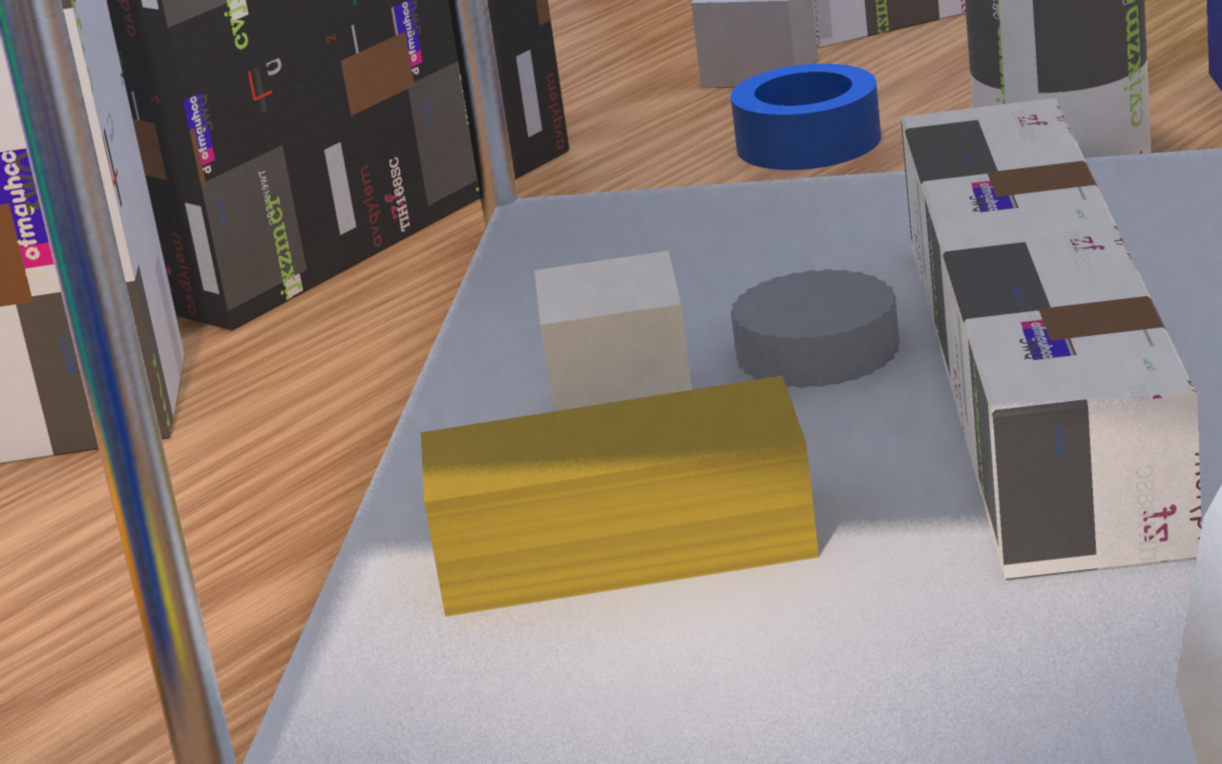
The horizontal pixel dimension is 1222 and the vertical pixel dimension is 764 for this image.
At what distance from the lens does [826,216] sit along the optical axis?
0.746 meters

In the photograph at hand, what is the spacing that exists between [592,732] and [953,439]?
0.138m

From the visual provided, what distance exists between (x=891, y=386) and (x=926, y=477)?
0.050 meters

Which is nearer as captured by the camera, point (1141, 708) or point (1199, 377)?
point (1141, 708)

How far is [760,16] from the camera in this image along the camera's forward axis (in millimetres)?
890

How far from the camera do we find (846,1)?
0.928 meters

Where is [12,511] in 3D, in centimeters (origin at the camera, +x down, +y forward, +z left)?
(3.4, 67.8, 15.7)

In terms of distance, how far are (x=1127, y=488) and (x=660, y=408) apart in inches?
4.20

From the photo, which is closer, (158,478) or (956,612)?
(158,478)

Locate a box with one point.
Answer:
(1050, 346)

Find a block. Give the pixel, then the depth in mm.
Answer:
[612, 330], 620 mm

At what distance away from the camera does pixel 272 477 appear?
2.219ft

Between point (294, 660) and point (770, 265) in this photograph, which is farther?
point (770, 265)

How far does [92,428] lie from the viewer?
702 mm

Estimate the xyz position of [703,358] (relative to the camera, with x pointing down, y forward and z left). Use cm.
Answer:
(-0.6, 67.0, -2.4)

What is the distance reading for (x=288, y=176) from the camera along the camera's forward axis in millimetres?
773

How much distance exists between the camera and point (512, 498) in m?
0.556

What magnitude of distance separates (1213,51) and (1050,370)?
33.2 cm

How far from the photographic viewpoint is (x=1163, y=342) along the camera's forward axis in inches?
21.74
